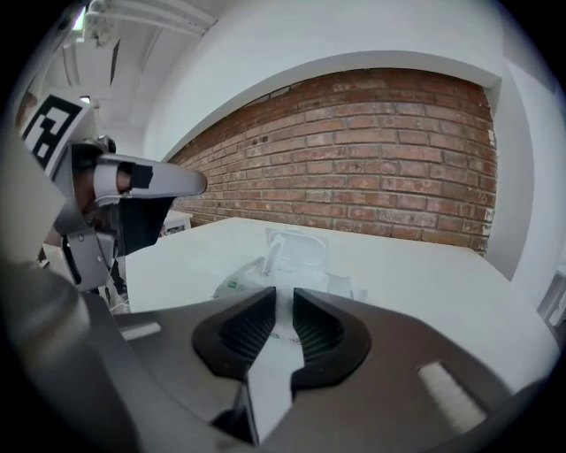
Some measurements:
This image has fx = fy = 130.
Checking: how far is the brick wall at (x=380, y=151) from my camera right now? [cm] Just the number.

36.9

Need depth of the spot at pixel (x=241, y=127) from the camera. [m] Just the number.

0.642

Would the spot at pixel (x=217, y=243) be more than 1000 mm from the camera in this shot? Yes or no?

No.

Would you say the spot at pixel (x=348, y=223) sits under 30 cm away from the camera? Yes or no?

No.

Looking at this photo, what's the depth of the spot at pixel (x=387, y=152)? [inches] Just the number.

14.1

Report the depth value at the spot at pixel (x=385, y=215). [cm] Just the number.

41.2

